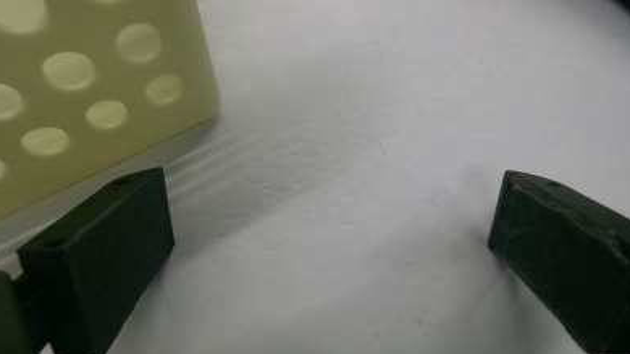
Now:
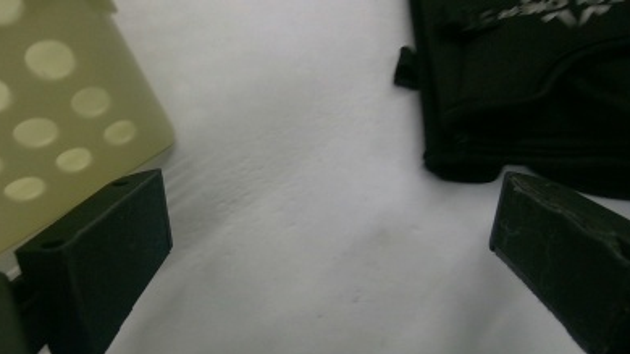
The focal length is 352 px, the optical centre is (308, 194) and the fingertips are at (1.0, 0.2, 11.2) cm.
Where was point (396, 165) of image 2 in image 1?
[469, 168]
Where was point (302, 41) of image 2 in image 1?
[371, 21]
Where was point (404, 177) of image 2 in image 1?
[476, 180]
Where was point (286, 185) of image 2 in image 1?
[344, 176]
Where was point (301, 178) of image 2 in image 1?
[361, 171]
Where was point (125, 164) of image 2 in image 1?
[163, 129]
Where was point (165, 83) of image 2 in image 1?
[214, 48]
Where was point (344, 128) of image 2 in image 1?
[413, 121]
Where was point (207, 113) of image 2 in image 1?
[258, 86]
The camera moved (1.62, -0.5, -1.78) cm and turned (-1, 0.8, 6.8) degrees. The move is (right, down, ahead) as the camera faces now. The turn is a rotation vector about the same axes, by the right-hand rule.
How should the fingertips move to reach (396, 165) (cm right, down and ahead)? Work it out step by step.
Match in image 1: (469, 168)
Lens distortion: small
With the camera's turn undone = (469, 168) rotated by (1, -0.8, -6.8) degrees = (459, 143)
Shift in x = 459 - 396 = 63 px
Pixels from centre = 459 - 308 = 151 px
Depth = (focal length * move right - pixels from centre * move ahead) / shift = (352 * 1.62 - 151 * (-1.78)) / 63 = (570.24 - (-268.78)) / 63 = 839.02 / 63 = 13.3 cm
Right of the camera = (x - centre x) * depth / focal length = (396 - 308) * 13.3 / 352 = 3.3 cm
Down from the camera = (y - centre y) * depth / focal length = (165 - 194) * 13.3 / 352 = -1.1 cm
Offset = (right, down, depth) - fingertips = (3.3, -1.1, 13.3) - (1.0, 0.2, 11.2) = (2.3, -1.3, 2.1) cm
Would the fingertips close on that exact spot? no
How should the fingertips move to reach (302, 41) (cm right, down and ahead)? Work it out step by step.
Match in image 1: (371, 21)
Lens distortion: small
With the camera's turn undone = (371, 21) rotated by (1, -0.8, -6.8) degrees = (345, 8)
Shift in x = 345 - 302 = 43 px
Pixels from centre = 345 - 308 = 37 px
Depth = (focal length * move right - pixels from centre * move ahead) / shift = (352 * 1.62 - 37 * (-1.78)) / 43 = (570.24 - (-65.86)) / 43 = 636.1 / 43 = 14.8 cm
Right of the camera = (x - centre x) * depth / focal length = (302 - 308) * 14.8 / 352 = -0.3 cm
Down from the camera = (y - centre y) * depth / focal length = (41 - 194) * 14.8 / 352 = -6.4 cm
Offset = (right, down, depth) - fingertips = (-0.3, -6.4, 14.8) - (1.0, 0.2, 11.2) = (-1.3, -6.6, 3.6) cm
Would the fingertips close on that exact spot? no
